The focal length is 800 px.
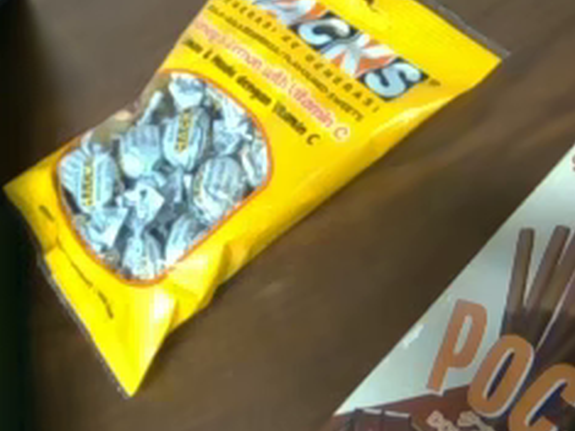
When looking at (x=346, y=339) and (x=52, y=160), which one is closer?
(x=346, y=339)

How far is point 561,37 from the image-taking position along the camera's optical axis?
278 millimetres

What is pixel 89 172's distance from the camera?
11.49 inches

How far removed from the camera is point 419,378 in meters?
0.21

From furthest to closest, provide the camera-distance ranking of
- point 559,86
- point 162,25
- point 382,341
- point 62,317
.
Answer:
point 162,25, point 62,317, point 559,86, point 382,341

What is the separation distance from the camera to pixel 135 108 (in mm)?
306

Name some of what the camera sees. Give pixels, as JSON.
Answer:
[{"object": "brown Pocky box", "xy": [566, 397]}]

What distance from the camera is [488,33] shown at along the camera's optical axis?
0.953ft

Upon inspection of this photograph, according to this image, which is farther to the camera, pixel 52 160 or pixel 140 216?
pixel 52 160

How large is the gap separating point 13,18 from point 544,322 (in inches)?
12.77

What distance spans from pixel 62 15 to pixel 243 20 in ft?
0.46

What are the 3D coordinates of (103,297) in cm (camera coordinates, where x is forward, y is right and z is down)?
(27.4, -6.5, 2.9)

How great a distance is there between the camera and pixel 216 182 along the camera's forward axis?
27.5 centimetres

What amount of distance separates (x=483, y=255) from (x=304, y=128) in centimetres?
7.7

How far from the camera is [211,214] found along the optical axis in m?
0.27

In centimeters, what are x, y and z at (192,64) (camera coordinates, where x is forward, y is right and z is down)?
(30.1, -3.7, -5.8)

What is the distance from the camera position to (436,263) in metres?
0.25

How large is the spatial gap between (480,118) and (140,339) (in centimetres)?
13.5
